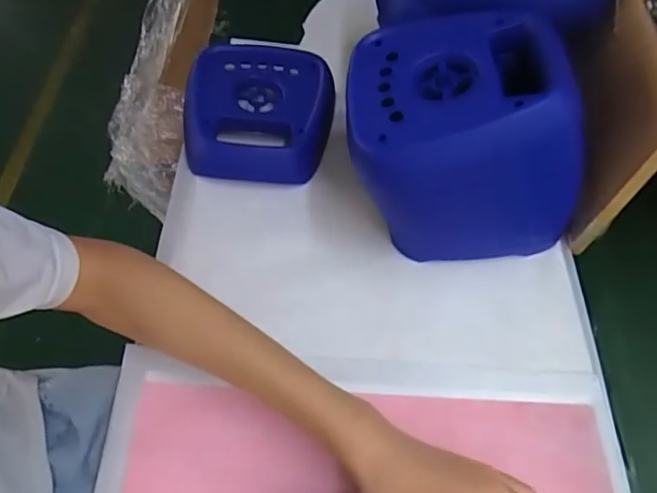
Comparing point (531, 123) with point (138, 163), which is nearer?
point (531, 123)

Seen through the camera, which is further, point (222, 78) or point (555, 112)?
point (222, 78)

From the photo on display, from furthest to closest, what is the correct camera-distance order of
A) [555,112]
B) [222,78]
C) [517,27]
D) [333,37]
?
[333,37], [222,78], [517,27], [555,112]

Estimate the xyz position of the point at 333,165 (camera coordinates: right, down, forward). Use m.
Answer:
(0.005, -0.086, 0.561)

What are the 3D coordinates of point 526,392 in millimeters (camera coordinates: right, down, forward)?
(166, 122, 458)

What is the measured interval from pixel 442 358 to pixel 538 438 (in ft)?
0.308

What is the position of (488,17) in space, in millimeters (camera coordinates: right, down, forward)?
(133, -190, 446)

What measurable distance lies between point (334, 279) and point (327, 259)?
22 mm

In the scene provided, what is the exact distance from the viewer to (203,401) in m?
0.427

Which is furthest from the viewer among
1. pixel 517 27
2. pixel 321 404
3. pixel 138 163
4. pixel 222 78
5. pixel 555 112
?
pixel 138 163

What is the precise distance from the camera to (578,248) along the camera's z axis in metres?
0.539

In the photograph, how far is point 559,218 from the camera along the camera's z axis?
19.17 inches

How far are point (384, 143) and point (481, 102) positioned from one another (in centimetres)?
7.7

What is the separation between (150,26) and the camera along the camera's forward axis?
152.6cm

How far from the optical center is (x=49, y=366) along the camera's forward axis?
542mm

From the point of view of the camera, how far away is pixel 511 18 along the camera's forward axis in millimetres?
436

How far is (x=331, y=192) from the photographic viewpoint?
0.540 meters

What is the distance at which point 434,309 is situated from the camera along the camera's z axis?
48.4cm

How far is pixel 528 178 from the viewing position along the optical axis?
1.402 feet

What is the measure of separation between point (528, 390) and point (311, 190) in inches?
10.63

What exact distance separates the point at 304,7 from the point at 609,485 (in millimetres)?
632

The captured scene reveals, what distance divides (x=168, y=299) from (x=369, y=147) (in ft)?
0.623

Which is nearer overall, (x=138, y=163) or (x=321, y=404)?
(x=321, y=404)
